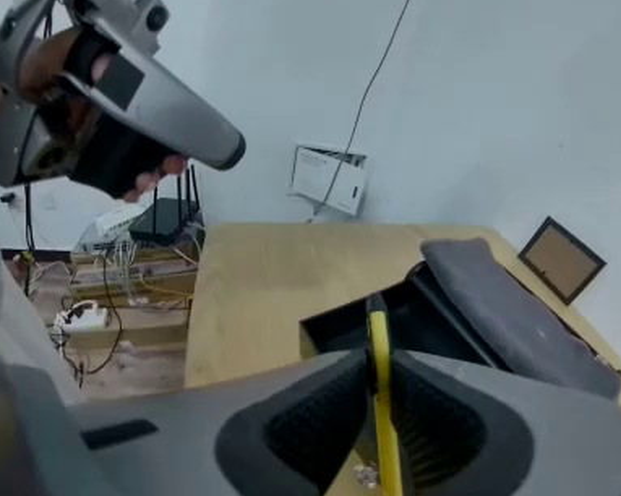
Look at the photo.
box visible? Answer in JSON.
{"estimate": true}

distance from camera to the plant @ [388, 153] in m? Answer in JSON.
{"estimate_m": null}

